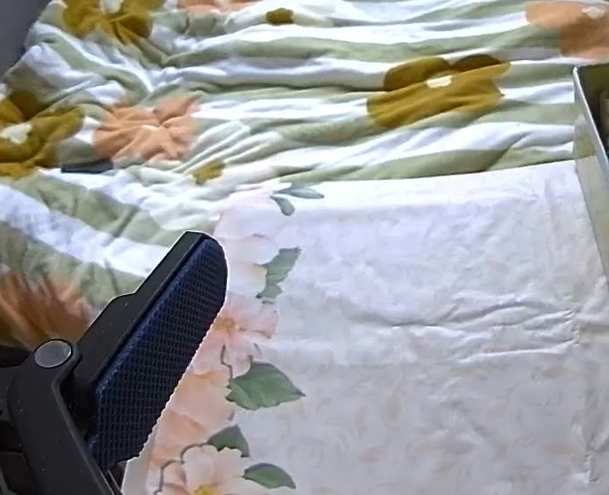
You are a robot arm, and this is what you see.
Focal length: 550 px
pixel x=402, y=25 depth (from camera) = 115cm
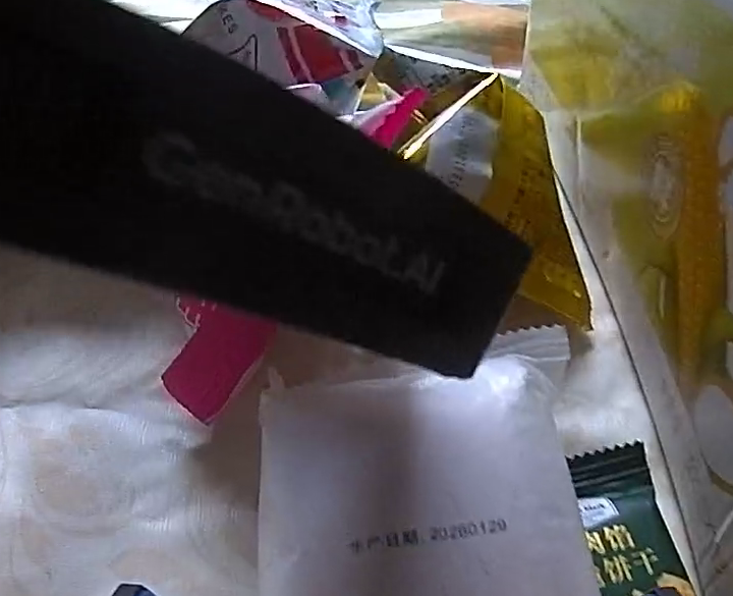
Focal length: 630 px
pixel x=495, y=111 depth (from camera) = 19cm
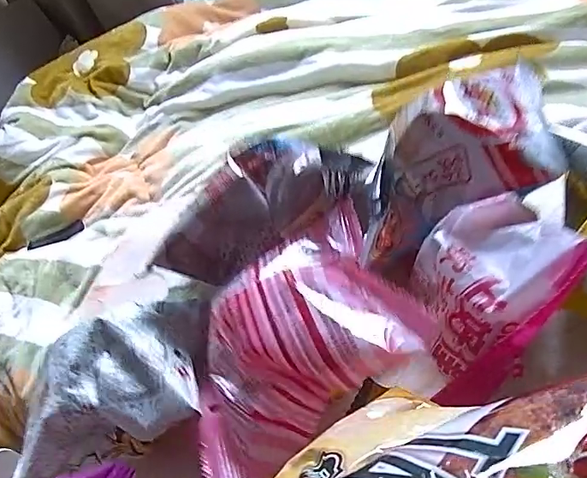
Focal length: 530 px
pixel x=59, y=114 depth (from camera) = 109cm
